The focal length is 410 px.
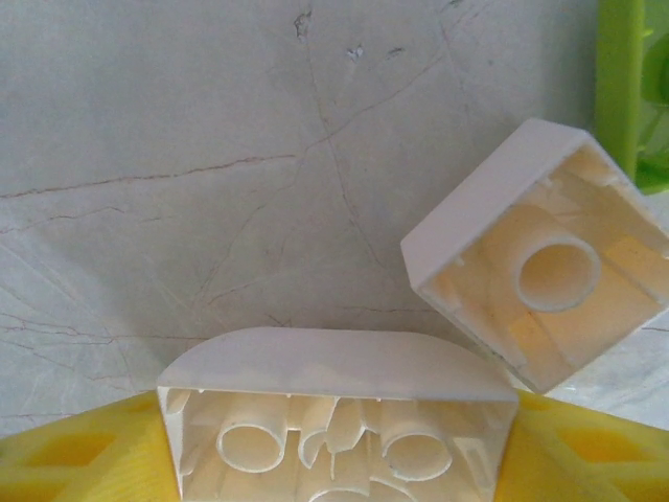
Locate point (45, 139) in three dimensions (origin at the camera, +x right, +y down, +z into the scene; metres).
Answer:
(-0.055, -0.022, 0.079)

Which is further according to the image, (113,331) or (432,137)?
(113,331)

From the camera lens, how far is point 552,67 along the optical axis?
2.76 inches

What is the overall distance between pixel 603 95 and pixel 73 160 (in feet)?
0.314

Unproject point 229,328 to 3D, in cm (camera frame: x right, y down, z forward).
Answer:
(-2.3, 1.8, 9.5)

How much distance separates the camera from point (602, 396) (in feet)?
0.321

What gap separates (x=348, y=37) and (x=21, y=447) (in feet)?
0.283

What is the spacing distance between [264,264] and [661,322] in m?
0.087

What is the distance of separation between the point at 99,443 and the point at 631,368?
11.2 cm

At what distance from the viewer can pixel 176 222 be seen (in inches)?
3.34

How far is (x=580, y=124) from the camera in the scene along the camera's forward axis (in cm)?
7.3

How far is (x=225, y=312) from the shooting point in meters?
0.093

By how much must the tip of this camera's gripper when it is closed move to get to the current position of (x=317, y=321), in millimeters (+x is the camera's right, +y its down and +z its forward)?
(-3, -20, 0)

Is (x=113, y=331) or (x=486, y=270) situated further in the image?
(x=113, y=331)

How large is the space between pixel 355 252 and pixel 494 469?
4.9 centimetres

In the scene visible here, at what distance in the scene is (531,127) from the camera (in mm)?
67

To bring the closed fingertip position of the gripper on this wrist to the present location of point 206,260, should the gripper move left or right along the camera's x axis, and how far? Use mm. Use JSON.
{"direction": "left", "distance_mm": 27}

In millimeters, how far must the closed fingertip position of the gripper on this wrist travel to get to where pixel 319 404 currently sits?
19

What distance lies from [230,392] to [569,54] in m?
0.084

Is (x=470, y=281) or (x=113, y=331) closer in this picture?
(x=470, y=281)

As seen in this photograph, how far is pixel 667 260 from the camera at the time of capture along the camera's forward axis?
60mm

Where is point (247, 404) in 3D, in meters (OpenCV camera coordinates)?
(-0.015, 0.028, 0.074)

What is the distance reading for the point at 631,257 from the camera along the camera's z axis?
0.062 m

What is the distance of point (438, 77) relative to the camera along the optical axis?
0.235ft
